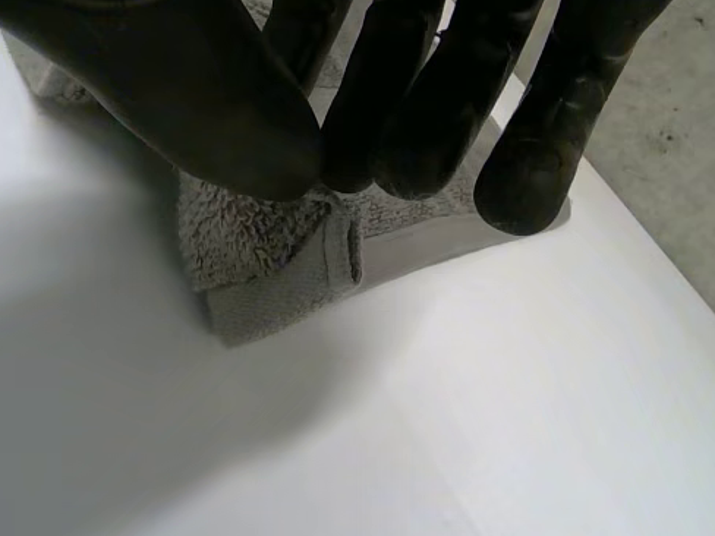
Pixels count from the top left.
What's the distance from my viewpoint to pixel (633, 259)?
51.0cm from the camera.

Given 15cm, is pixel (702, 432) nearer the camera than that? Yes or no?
no

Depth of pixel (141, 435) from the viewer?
The depth is 13.5cm.

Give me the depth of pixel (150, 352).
Its depth is about 14.8cm.

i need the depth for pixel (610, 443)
It's roughly 27.3cm from the lens.

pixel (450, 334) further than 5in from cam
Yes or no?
yes

